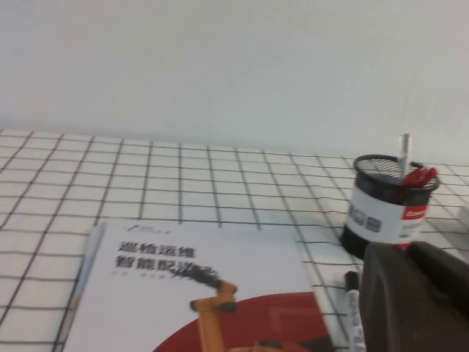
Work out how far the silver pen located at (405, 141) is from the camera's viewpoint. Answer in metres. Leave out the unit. 0.508
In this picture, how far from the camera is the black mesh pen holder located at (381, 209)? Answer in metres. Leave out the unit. 0.470
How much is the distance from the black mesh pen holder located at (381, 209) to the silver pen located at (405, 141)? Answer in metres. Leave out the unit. 0.093
